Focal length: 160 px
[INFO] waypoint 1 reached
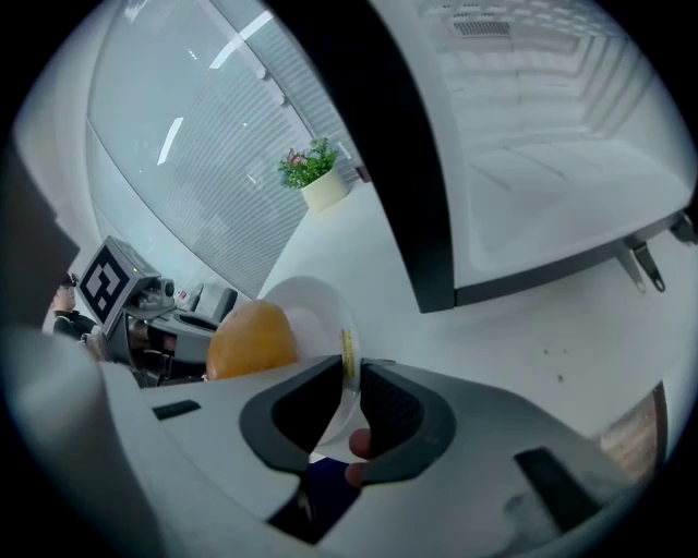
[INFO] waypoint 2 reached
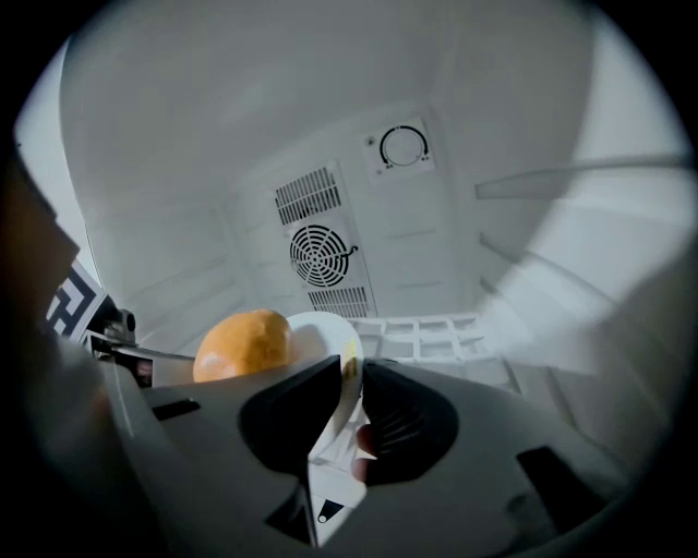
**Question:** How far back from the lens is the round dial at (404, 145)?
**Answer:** 12.8 cm

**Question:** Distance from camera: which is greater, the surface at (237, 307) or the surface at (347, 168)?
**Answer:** the surface at (237, 307)

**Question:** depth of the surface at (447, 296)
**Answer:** 17.5 cm

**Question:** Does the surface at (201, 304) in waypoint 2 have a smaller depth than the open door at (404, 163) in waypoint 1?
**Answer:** no

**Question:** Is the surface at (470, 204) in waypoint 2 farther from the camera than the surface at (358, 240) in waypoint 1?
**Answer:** no

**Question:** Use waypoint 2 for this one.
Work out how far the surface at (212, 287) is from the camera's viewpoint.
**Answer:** 21.4 cm

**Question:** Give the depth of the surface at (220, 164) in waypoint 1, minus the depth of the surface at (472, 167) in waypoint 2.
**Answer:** 36.8 cm

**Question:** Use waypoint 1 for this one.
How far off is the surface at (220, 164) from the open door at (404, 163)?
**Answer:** 78.0 cm

